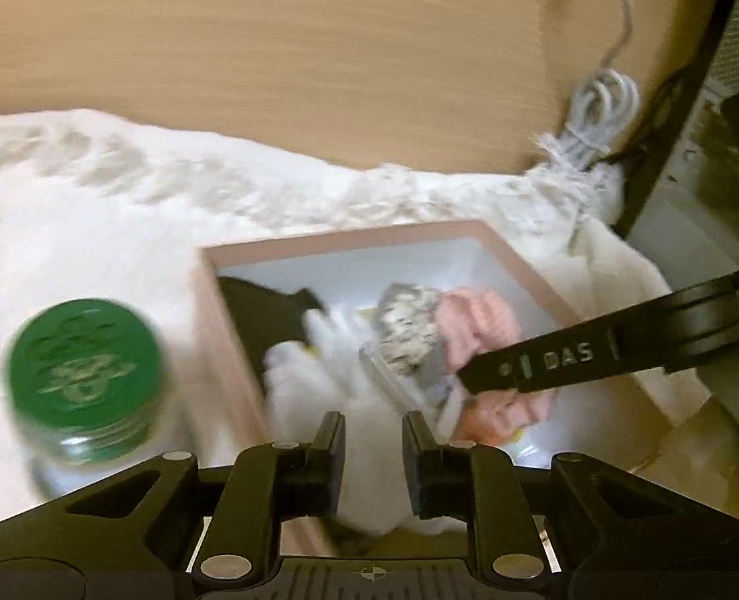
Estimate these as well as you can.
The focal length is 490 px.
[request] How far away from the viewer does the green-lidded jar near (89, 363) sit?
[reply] 16.1 cm
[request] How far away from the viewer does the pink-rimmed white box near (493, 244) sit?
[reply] 33.7 cm
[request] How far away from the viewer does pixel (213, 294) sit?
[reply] 22.5 cm
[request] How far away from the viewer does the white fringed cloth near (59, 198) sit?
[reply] 24.8 cm
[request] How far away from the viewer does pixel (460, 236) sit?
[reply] 33.8 cm
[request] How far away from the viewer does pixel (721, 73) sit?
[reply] 30.5 cm
